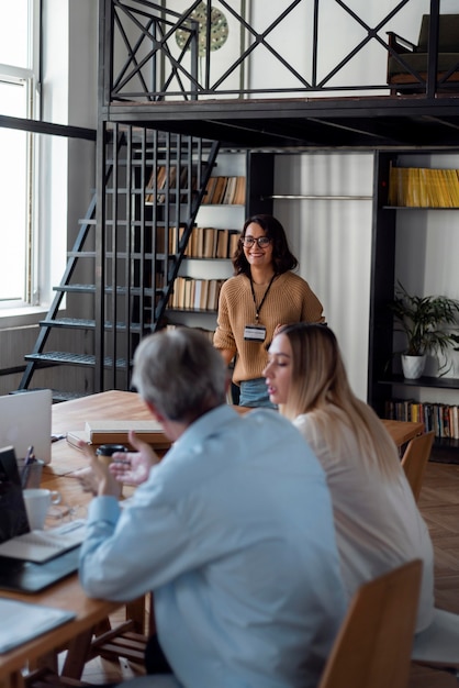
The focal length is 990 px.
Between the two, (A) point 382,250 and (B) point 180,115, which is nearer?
(B) point 180,115

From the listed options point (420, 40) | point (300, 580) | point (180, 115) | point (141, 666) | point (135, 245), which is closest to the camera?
point (300, 580)

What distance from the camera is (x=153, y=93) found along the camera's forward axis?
582 cm

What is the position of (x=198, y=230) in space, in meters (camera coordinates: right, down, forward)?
(-0.26, -0.94, 8.13)

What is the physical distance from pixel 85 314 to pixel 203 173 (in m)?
1.64

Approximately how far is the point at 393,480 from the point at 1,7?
624cm

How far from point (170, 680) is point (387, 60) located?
6.09m

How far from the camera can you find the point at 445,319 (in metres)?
7.45

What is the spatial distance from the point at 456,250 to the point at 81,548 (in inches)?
230

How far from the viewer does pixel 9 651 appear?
1.84 m

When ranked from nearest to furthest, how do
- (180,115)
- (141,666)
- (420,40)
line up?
(141,666) < (180,115) < (420,40)

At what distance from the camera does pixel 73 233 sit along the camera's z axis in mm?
8070

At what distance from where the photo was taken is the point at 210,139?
722cm

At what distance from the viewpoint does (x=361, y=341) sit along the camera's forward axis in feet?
25.7

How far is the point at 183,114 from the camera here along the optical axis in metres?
5.72

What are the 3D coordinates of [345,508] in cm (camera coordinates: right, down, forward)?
(30, 43, 258)

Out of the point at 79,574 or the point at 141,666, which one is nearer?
the point at 79,574

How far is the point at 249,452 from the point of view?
2043mm

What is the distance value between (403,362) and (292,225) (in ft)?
4.76

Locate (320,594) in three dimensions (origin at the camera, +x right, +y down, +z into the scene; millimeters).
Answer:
(192, 528, 2086)

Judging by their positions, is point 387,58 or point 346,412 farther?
point 387,58

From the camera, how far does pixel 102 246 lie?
246 inches

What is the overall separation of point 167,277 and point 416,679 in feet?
13.3
